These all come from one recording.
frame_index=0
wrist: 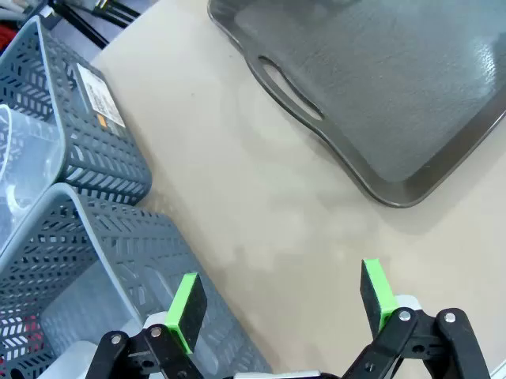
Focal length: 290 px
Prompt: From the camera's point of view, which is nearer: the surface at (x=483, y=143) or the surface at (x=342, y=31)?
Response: surface at (x=483, y=143)

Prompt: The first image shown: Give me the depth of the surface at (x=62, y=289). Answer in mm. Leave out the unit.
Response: 284

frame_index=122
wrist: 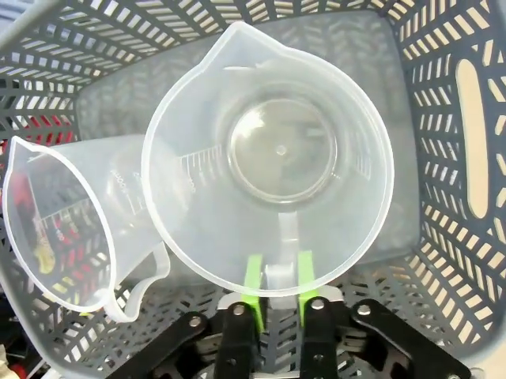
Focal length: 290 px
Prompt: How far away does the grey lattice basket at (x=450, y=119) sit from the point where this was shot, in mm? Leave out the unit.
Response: 137

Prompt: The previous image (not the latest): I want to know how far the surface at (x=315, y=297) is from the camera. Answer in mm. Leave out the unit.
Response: 235

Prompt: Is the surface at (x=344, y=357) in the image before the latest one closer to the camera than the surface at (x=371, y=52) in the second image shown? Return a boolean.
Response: false

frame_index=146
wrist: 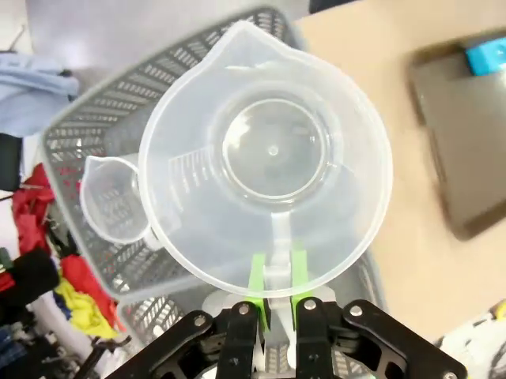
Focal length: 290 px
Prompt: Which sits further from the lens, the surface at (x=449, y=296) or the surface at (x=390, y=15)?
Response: surface at (x=449, y=296)

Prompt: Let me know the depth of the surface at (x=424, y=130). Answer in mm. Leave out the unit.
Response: 345

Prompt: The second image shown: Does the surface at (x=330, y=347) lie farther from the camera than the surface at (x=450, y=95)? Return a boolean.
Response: false

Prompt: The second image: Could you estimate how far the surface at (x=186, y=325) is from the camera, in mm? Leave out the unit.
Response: 98

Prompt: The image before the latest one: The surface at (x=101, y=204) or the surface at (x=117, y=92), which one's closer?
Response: surface at (x=101, y=204)

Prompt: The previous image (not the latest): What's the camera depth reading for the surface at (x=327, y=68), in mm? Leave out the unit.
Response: 87

